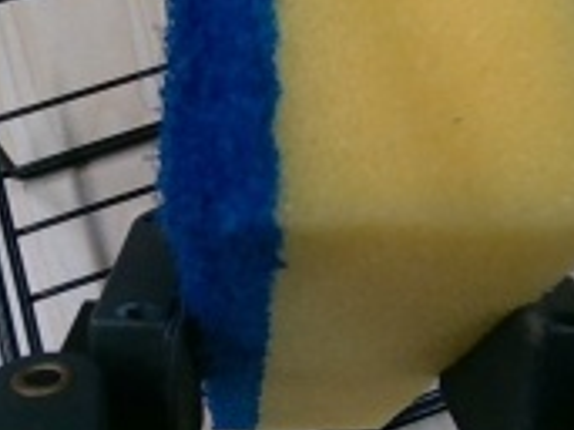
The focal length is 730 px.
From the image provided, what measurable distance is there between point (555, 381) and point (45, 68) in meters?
0.21

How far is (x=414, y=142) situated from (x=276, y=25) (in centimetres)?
1.3

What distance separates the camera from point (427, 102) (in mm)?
53

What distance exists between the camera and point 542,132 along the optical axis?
2.08 inches

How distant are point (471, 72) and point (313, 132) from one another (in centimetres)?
1.3

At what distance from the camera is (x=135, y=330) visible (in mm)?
71

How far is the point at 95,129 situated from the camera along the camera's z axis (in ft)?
0.77

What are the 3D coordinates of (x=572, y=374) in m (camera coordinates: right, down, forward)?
(0.027, 0.015, 0.072)

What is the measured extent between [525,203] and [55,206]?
0.19m

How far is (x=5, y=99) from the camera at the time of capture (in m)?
0.24

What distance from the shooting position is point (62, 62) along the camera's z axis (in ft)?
0.80

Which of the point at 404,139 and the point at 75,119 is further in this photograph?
the point at 75,119

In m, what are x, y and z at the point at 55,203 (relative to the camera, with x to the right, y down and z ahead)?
(-0.072, -0.004, 0.224)

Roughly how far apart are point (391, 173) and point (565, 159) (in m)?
0.01

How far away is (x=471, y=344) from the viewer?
3.24 inches

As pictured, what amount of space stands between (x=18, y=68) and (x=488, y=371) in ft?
0.69

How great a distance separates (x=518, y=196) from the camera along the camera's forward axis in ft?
0.17

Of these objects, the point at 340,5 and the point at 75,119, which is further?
the point at 75,119

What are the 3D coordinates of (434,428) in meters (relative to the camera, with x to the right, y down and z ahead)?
(0.039, 0.057, 0.199)

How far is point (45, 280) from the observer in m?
0.21
